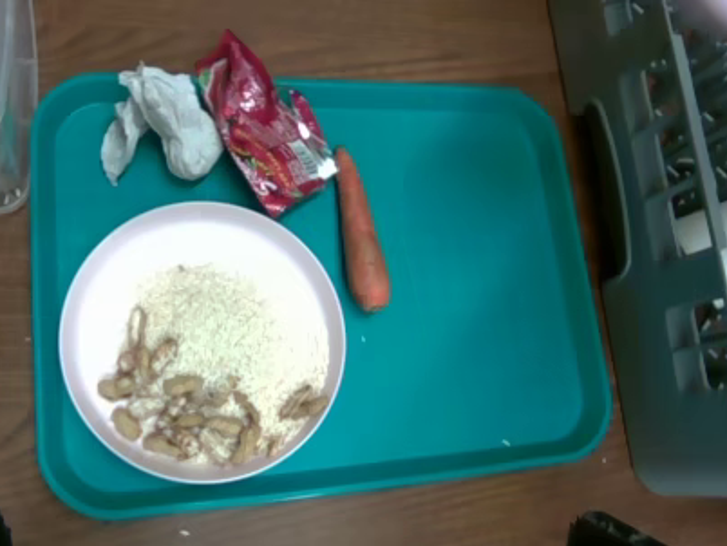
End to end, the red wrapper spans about 121 mm.
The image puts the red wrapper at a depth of 426 mm.
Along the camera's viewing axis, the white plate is 403 mm out.
